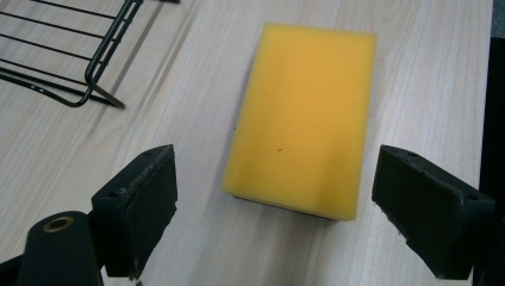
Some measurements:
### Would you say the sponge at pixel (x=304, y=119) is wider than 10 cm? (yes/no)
No

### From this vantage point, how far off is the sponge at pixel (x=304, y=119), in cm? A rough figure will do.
14 cm from the camera.

